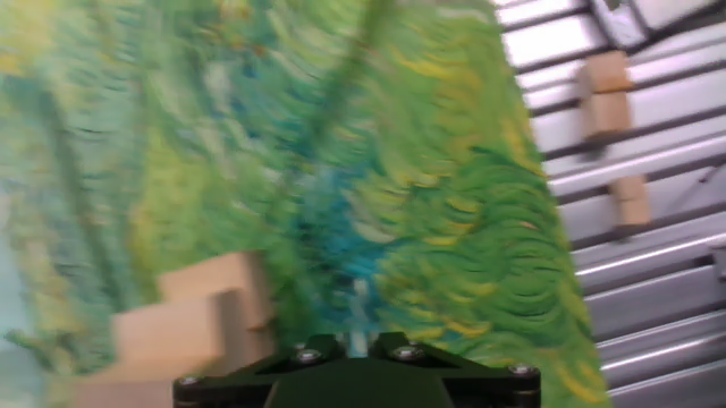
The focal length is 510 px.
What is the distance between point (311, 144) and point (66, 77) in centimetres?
22.2

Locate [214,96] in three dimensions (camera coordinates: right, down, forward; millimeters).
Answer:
(-132, -89, 446)

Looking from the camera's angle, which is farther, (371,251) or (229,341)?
(371,251)

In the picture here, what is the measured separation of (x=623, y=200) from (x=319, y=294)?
0.26 m

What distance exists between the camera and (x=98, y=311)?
42.7cm

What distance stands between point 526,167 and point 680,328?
0.600 ft

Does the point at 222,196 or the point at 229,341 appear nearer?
the point at 229,341

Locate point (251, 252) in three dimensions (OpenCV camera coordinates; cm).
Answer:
(-9.1, 4.2, 40.7)

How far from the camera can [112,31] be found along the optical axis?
0.45 m

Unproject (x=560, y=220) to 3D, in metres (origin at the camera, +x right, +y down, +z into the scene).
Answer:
(0.165, 0.018, 0.434)

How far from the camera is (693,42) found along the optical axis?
448 mm

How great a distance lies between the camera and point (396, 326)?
1.393 ft

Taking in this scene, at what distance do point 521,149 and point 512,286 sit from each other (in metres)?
0.12

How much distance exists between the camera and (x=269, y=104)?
444mm

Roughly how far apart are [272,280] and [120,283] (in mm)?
126

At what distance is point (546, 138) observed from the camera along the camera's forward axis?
442 millimetres

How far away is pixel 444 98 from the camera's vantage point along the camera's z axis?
44.4 cm

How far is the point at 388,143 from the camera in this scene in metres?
0.44

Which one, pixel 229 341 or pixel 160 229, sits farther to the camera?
pixel 160 229

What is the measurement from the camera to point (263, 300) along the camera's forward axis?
1.310ft

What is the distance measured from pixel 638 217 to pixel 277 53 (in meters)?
0.33
